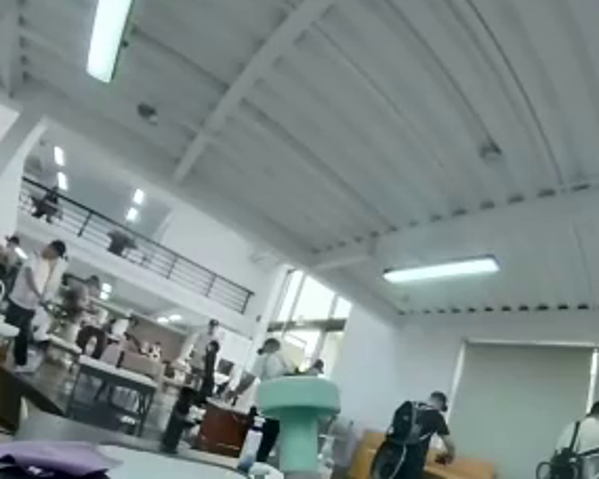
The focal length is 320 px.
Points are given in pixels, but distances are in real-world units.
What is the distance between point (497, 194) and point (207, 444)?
3468 mm

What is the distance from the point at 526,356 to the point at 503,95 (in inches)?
127.46

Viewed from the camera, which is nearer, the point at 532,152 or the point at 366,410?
the point at 532,152

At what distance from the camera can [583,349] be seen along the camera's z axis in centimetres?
284.1

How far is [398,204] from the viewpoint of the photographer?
9.568 feet

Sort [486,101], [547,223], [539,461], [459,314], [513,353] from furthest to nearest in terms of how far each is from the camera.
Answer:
1. [459,314]
2. [513,353]
3. [539,461]
4. [547,223]
5. [486,101]

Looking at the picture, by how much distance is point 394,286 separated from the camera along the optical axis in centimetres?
432.0

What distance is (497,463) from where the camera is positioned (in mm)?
2812

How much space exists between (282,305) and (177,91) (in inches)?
162.46

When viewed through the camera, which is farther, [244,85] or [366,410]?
[366,410]

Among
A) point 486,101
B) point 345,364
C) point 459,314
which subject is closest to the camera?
point 486,101

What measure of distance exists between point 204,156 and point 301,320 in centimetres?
346.7

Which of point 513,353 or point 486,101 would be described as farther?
point 513,353

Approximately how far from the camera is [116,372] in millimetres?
2351

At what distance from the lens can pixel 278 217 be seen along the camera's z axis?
379.9 cm

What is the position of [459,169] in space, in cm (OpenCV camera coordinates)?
(115.9, -56.8, 231.0)

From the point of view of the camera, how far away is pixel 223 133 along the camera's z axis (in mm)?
2844

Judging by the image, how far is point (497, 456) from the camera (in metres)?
2.862

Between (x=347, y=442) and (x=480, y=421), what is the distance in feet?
6.731

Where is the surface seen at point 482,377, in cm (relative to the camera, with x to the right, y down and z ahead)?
(248.2, 169.8, 361.1)

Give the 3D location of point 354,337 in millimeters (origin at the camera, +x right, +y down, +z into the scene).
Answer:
(1019, 1760, 5606)

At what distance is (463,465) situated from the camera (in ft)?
9.318

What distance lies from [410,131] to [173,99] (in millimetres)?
1879
